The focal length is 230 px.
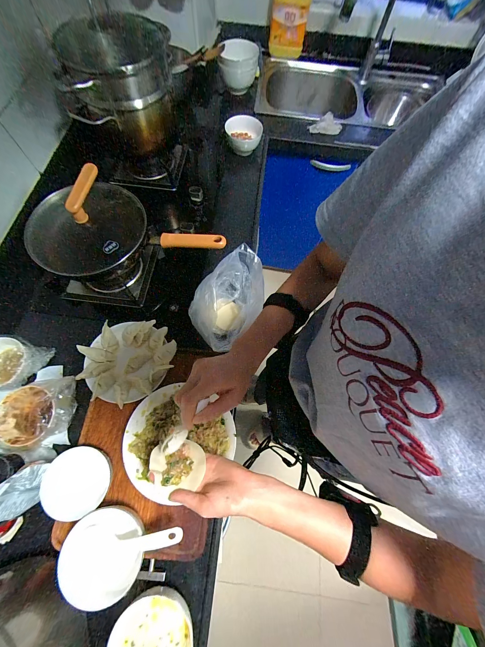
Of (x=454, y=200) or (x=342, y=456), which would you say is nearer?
(x=454, y=200)

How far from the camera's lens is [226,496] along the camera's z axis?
0.283m

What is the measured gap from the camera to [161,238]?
54.2cm

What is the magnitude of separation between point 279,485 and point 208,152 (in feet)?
3.285

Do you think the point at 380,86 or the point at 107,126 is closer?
the point at 107,126

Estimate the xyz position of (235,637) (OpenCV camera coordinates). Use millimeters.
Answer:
(-48, 1946, 1277)

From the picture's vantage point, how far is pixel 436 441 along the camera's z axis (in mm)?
168

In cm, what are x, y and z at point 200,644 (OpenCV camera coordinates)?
(-7.6, 57.5, 36.7)

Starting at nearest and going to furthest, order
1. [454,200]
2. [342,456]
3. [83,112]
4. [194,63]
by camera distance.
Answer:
1. [454,200]
2. [342,456]
3. [83,112]
4. [194,63]

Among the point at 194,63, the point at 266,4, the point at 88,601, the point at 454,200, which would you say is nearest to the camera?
the point at 454,200

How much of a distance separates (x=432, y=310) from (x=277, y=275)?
1.797 metres

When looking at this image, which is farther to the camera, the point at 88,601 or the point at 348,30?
the point at 348,30

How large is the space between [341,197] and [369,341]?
0.631 feet

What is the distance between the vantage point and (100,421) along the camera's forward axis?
1.553 feet

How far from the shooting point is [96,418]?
47.4 cm

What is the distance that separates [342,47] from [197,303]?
53.19 inches

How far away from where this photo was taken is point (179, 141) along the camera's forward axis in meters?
0.776

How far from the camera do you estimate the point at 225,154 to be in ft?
2.880

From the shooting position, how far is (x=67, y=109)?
58.2cm

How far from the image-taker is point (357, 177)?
0.919 feet

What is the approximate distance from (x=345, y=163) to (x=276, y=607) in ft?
8.629

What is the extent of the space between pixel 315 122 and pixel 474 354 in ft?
3.541

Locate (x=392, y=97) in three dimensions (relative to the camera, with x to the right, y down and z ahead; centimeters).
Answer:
(63.3, -94.7, 108.3)
